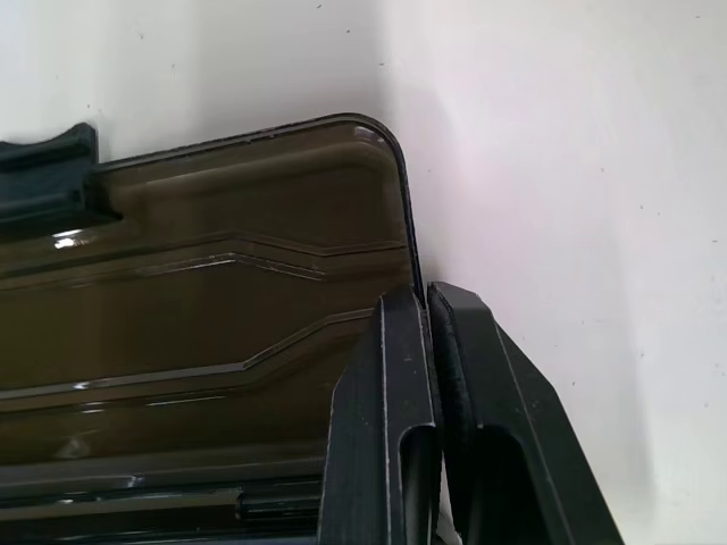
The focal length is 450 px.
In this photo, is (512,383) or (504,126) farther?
(504,126)

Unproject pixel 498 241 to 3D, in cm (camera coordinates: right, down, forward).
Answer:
(3.2, -0.7, 10.5)

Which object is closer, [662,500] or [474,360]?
[474,360]

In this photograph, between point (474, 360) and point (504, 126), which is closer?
point (474, 360)

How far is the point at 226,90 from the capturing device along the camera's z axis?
0.12 meters

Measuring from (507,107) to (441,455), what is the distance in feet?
0.28

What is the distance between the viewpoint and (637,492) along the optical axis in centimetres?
9.7

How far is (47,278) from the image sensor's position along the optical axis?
0.12m

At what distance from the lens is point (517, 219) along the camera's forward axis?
10.6 centimetres

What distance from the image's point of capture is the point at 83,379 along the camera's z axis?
0.384 ft

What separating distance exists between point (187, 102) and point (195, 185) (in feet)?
0.08

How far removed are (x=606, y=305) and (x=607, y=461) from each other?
0.03 metres

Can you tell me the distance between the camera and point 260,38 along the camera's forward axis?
0.387 feet

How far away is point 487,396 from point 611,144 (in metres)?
0.07

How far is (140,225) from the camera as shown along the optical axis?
0.12 meters

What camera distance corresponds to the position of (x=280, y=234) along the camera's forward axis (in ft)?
0.36

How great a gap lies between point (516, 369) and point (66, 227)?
115mm

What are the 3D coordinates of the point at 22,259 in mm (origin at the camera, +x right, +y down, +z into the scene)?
(-92, -3, 120)

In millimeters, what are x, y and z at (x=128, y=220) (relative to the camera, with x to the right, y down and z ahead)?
(-62, -13, 118)

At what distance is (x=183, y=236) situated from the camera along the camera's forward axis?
0.379ft

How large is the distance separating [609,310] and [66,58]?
6.29 inches
